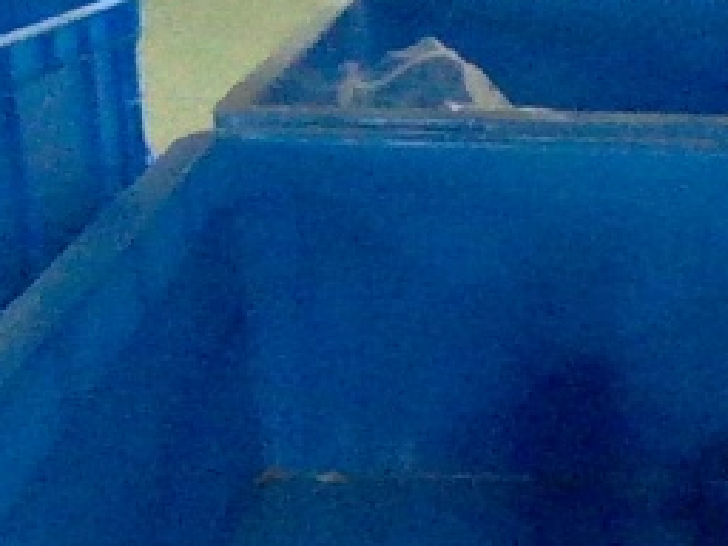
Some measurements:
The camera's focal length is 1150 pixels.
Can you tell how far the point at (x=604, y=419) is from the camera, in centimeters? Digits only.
49.2
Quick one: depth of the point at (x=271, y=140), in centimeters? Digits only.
47.3
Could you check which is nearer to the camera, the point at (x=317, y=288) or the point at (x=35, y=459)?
point at (x=35, y=459)
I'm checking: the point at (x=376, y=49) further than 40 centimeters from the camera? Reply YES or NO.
YES
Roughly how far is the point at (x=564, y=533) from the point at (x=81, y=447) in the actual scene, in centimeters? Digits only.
22.6
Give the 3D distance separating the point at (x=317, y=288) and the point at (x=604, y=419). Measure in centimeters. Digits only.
13.6
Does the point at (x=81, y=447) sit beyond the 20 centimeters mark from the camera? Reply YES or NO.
YES
